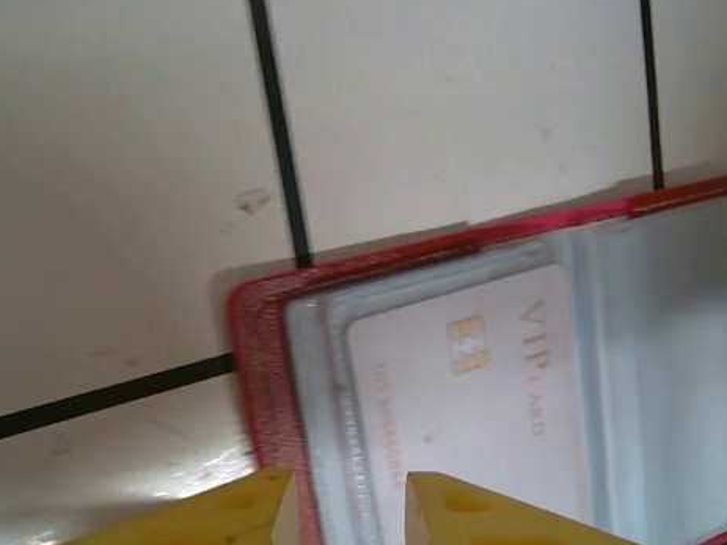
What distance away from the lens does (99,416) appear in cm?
11.2

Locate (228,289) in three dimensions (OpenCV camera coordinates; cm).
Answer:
(-2.6, 0.3, 11.9)

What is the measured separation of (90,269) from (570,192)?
0.359 ft

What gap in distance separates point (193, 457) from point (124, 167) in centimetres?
5.7

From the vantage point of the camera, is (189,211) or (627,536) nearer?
(189,211)

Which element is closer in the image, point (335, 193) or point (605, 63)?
point (335, 193)

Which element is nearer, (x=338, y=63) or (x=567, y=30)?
(x=338, y=63)

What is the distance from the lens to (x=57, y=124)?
104 mm

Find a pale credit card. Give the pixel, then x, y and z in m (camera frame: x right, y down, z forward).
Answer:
(471, 396), at (0.023, 0.027, 0.135)

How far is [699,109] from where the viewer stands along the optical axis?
167mm

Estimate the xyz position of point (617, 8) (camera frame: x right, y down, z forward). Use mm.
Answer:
(62, -64, 152)

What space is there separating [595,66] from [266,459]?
0.388ft

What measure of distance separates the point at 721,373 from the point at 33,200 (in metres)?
0.172

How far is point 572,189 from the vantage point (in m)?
0.152

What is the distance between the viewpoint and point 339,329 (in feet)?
0.396

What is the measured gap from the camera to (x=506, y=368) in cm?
13.8

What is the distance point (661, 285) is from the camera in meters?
0.158

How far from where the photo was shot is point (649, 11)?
0.156 metres
